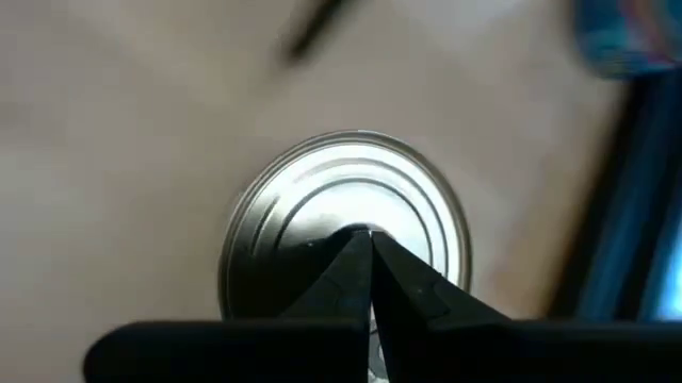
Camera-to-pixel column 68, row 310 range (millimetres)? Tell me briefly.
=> The camera is 111 millimetres from pixel column 68, row 310.
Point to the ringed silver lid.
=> column 347, row 201
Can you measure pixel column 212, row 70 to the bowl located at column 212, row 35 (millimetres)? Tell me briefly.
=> This image doesn't seem to have a bowl in it.
